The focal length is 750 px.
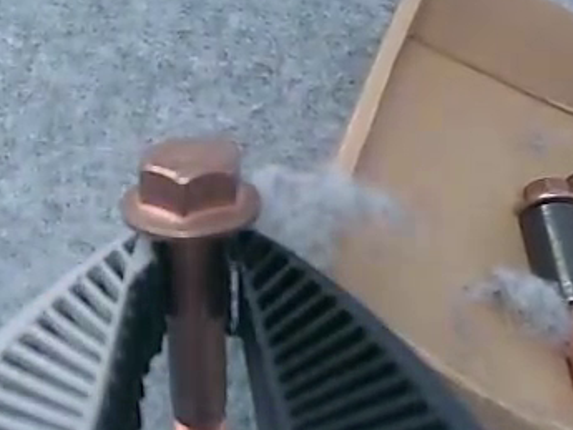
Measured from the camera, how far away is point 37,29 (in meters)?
0.245

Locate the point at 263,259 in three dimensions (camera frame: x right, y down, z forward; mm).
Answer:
(-4, 7, 113)

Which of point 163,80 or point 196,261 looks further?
point 163,80

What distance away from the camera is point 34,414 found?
8.7cm

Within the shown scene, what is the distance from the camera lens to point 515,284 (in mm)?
217

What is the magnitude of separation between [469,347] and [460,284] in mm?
20

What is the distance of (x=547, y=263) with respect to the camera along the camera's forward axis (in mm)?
226

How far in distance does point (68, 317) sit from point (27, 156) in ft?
0.416

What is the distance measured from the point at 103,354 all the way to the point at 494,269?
0.154 m

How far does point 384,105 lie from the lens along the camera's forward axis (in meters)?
0.258

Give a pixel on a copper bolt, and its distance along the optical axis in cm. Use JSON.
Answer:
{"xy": [193, 309], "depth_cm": 11.2}

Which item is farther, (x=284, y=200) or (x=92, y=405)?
(x=284, y=200)

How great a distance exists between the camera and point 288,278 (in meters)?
0.111

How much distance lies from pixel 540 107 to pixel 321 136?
8.9 centimetres

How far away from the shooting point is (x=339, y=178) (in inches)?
7.13

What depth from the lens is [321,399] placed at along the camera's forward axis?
92 mm

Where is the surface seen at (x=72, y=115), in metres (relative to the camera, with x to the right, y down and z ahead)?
(-0.066, -0.031, 0.228)
